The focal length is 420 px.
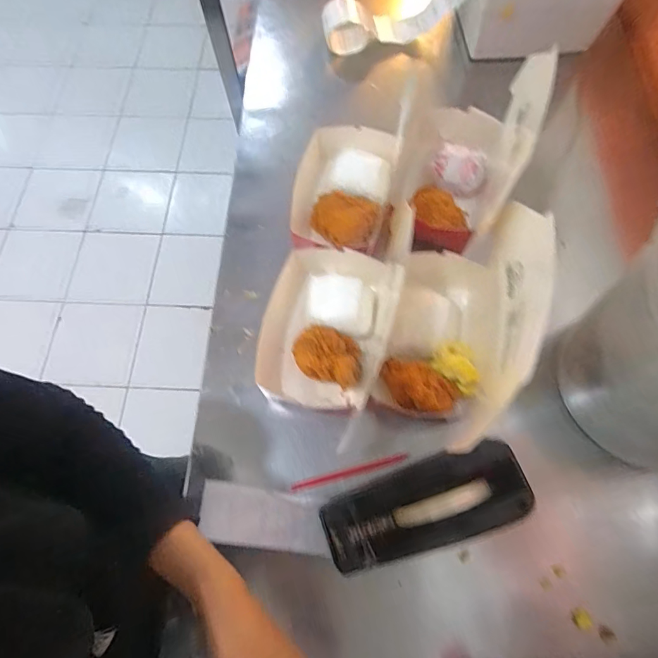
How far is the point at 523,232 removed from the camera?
0.429m

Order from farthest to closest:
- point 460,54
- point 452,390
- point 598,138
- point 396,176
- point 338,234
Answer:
point 598,138
point 460,54
point 396,176
point 338,234
point 452,390

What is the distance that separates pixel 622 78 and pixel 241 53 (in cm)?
108.8

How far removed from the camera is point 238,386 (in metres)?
0.524

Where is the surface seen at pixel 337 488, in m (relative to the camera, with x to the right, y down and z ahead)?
(0.010, 0.178, 0.466)

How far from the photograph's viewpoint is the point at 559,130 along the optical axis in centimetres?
89.9

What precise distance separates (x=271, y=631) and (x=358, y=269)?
379 millimetres

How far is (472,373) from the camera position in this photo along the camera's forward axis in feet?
1.561

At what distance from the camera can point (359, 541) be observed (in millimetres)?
382

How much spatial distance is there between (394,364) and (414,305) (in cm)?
7.5

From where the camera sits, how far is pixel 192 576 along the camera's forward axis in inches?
11.95

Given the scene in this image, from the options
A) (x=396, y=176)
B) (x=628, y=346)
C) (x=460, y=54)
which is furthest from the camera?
(x=460, y=54)

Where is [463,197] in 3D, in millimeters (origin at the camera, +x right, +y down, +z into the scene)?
(197, -194, 611)

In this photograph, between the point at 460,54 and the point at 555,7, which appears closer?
the point at 555,7

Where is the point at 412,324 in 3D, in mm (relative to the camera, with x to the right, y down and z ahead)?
(100, -6, 498)

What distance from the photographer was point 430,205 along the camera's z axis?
0.556 meters

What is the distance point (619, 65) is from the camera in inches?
31.02

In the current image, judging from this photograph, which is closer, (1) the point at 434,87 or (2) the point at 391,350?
(2) the point at 391,350

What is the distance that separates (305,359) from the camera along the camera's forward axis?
0.481 m

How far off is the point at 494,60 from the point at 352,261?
20.71 inches

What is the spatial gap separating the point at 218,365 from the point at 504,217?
38.2 cm

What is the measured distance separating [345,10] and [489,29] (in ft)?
0.811

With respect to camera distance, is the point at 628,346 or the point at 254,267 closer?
the point at 628,346
